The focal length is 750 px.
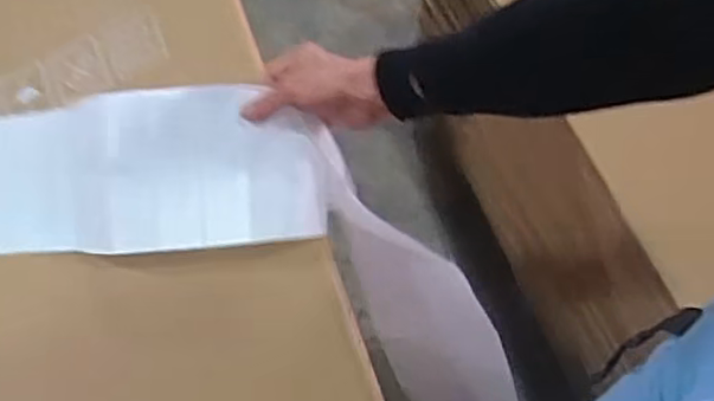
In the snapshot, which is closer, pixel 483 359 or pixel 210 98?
pixel 210 98

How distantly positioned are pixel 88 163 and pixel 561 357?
83.8cm

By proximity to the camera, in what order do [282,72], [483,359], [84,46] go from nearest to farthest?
[282,72]
[84,46]
[483,359]

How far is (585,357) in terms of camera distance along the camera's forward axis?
1176 mm

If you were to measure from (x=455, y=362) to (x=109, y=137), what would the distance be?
1.630 ft

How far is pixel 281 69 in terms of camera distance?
666 mm

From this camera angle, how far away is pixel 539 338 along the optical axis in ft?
4.21

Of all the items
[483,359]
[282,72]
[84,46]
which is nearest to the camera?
[282,72]

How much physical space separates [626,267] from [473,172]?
0.30 m

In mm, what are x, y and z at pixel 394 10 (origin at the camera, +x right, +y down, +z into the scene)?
(86, -443, 1760)

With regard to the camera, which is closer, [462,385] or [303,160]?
[303,160]

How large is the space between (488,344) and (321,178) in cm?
33.3

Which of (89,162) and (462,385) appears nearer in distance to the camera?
(89,162)

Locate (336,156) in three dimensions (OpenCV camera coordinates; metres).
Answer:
(-0.020, -0.041, 0.707)

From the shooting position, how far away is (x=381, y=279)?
0.88 metres

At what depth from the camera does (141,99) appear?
2.264 ft

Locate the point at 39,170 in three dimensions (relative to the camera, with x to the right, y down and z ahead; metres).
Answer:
(-0.322, -0.030, 0.739)

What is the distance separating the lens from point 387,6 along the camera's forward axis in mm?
1767

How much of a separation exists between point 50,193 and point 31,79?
0.642ft

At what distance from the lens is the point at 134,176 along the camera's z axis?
691 millimetres

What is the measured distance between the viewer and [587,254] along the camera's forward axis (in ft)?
3.68

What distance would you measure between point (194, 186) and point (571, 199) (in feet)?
2.02

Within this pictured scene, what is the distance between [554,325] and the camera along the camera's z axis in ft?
4.02
